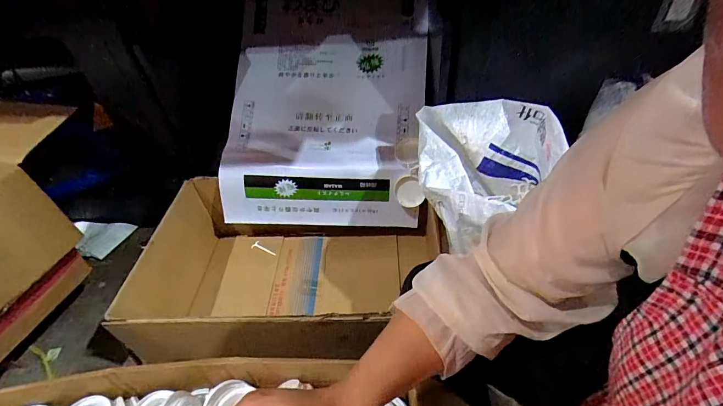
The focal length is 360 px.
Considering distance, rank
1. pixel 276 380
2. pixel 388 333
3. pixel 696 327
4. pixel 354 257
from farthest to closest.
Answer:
pixel 354 257, pixel 276 380, pixel 388 333, pixel 696 327

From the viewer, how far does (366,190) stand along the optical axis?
1048mm

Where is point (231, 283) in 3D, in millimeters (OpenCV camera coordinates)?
(-380, 234, 1050)

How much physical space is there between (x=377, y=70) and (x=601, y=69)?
660mm

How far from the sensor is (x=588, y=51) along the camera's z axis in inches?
34.57

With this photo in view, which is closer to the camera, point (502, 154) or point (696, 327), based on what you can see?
point (696, 327)

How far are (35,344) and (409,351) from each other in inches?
43.88

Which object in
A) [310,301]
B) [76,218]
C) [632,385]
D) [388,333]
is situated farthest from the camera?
[76,218]

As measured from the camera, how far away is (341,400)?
29.8 cm

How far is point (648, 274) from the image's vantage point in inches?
9.30

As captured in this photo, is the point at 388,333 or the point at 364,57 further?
the point at 364,57

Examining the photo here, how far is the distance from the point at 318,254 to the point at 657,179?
0.997 meters

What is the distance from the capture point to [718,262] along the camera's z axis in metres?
0.192

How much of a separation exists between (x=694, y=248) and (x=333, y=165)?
0.901 metres

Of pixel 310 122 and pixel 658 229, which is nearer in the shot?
pixel 658 229

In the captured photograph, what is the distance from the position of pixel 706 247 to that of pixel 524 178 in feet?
2.375

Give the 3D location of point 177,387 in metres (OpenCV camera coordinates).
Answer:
(-0.293, 0.294, 0.573)

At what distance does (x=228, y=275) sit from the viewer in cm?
105.7

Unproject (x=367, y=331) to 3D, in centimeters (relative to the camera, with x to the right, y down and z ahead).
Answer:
(1.1, 25.5, 71.4)

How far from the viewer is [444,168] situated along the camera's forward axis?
818 millimetres

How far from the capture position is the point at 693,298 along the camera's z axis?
20.8 cm

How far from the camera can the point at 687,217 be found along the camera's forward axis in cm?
21.0

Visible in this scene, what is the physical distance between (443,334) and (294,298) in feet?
2.392
